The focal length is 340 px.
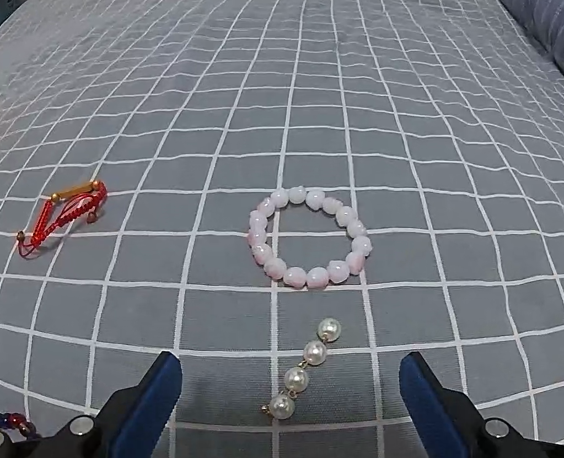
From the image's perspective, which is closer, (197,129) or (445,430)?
(445,430)

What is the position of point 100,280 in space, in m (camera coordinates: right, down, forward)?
(-0.107, 0.027, 0.177)

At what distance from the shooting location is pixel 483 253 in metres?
0.190

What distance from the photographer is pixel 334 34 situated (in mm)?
416

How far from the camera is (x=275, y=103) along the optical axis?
29.3cm

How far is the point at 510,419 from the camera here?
129 mm

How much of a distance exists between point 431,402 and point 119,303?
0.526ft

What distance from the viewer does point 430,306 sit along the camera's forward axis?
0.553ft

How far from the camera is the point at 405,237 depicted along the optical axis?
0.196m

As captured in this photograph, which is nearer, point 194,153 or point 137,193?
point 137,193

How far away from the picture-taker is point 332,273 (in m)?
0.175

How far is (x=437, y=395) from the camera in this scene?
7.2 cm

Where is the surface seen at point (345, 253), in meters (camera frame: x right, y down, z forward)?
(0.036, 0.013, 0.190)

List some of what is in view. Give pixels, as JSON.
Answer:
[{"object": "red cord bracelet", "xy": [62, 215]}, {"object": "pink bead bracelet", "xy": [307, 237]}, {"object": "short pearl strand", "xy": [305, 375]}]

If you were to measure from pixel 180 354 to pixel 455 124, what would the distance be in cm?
30.1

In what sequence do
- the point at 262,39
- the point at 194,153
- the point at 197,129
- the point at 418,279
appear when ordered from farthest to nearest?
the point at 262,39, the point at 197,129, the point at 194,153, the point at 418,279

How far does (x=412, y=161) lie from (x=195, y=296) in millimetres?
183

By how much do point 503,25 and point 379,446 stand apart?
0.835 meters
